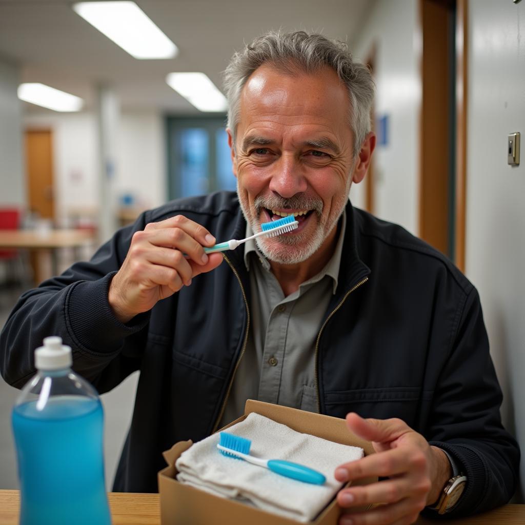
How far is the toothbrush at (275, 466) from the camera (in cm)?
79.5
